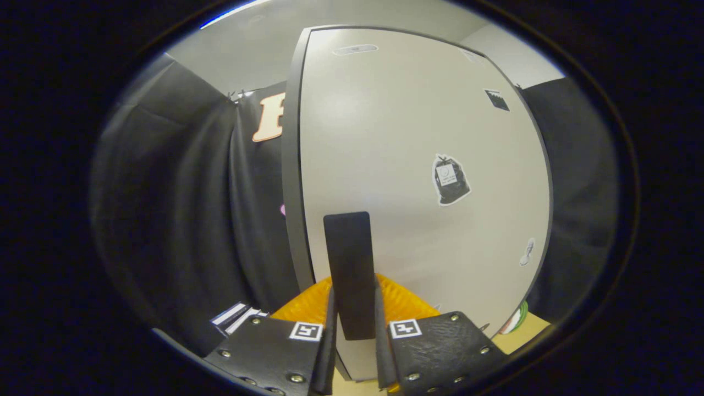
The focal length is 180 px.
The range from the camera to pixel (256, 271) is 70.0 cm.
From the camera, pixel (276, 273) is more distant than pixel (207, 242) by 18.3 cm.
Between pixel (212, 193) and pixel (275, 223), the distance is 32.8 cm.
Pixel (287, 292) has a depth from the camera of 69.5 cm.
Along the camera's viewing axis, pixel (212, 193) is 57.9 cm out.
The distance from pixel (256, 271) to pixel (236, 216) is 30.8 cm.
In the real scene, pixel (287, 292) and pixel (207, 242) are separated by 43.4 cm, point to point.
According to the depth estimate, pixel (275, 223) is 70.0 cm from the camera.
